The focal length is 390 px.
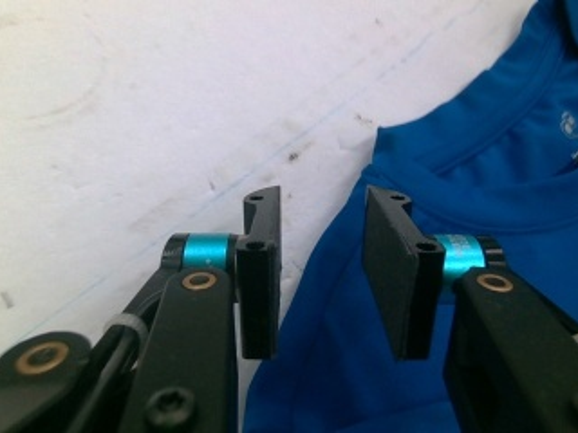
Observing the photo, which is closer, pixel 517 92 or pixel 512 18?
pixel 517 92

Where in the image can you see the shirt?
(519, 181)

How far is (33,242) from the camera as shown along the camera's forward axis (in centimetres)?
11.7

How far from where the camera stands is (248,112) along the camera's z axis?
14.6 centimetres

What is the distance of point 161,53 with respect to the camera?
0.15 metres

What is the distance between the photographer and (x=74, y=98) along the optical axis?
14.1 cm

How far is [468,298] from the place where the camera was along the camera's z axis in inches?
2.71

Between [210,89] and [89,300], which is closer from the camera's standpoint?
[89,300]

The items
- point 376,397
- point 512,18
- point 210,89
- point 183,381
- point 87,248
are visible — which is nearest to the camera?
point 183,381

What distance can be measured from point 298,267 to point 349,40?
0.11 m

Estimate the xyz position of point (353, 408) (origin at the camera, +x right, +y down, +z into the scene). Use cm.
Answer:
(1.5, 4.6, 9.3)

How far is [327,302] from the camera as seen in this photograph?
102 millimetres

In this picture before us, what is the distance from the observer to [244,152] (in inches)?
5.43

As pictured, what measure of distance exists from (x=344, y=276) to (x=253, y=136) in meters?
0.06

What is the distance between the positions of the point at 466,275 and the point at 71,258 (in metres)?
0.11

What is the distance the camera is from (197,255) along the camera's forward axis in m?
0.08

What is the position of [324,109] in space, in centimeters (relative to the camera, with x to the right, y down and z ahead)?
(1.3, -4.1, 15.1)

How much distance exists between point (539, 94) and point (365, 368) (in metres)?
0.14
